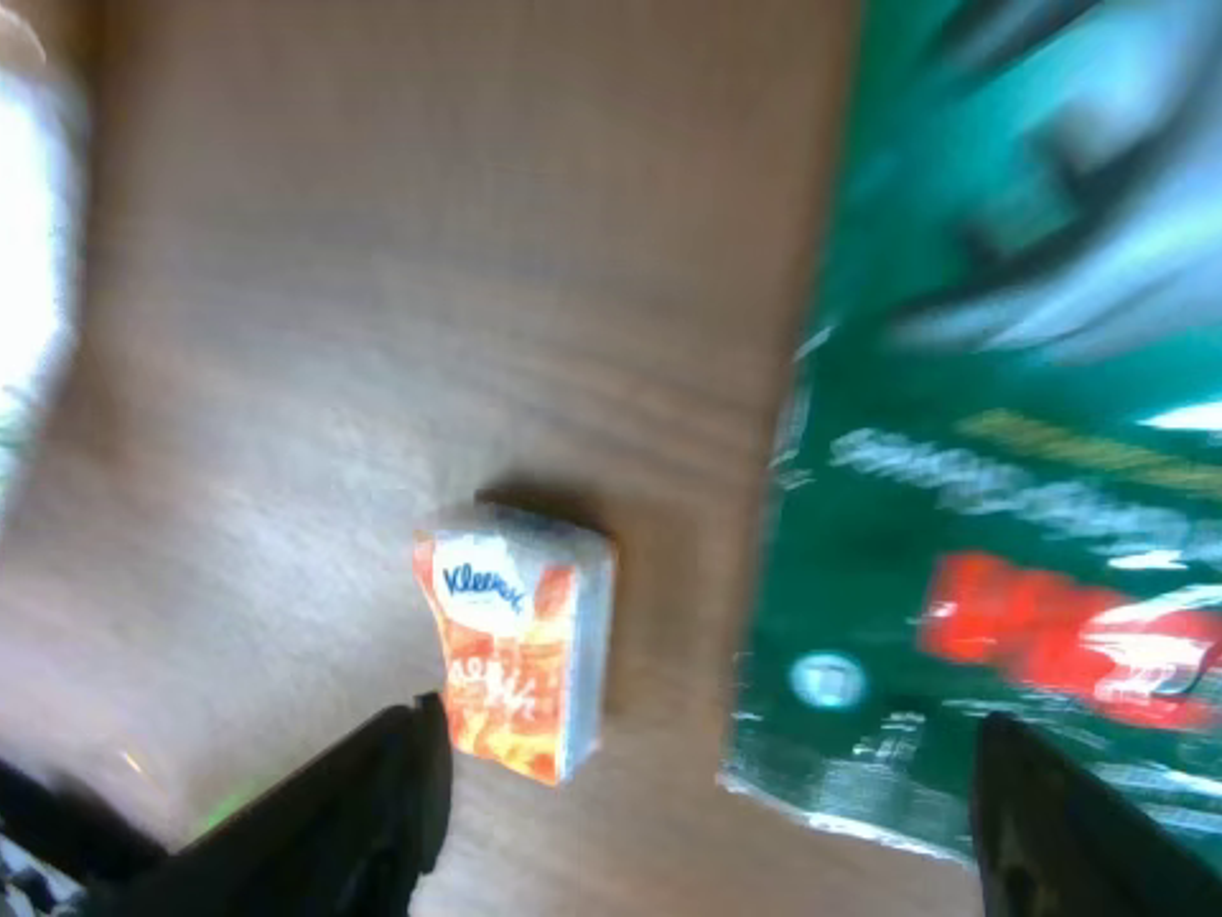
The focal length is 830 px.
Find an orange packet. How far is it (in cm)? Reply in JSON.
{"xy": [512, 569], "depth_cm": 23.1}
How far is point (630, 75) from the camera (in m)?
0.194
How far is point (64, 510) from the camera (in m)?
0.361
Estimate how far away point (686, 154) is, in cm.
19.5
